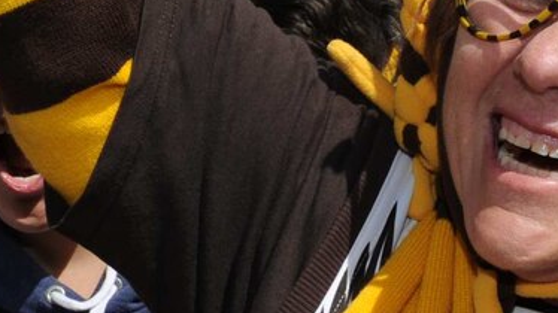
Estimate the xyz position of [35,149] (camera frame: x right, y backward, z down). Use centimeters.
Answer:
(-26, -163, -1)

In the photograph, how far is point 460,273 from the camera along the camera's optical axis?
5.78ft

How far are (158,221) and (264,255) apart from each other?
13 cm

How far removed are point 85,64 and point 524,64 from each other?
47 centimetres

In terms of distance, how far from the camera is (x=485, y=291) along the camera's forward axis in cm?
172

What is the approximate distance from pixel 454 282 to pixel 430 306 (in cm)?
5

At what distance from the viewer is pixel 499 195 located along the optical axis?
166 centimetres

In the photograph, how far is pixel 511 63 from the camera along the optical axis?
1.67 meters

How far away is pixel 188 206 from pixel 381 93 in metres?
0.31

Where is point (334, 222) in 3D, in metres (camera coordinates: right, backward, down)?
(0.06, -1.71, 0.08)

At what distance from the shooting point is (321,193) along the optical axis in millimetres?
1717

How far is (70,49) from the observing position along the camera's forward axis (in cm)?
156

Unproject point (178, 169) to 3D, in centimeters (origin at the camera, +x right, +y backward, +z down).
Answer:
(-11, -165, 1)

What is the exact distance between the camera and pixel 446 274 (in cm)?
176

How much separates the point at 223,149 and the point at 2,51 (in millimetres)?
269

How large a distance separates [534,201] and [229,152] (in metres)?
0.35

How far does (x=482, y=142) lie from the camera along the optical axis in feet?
5.59

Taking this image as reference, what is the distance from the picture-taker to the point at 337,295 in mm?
1705
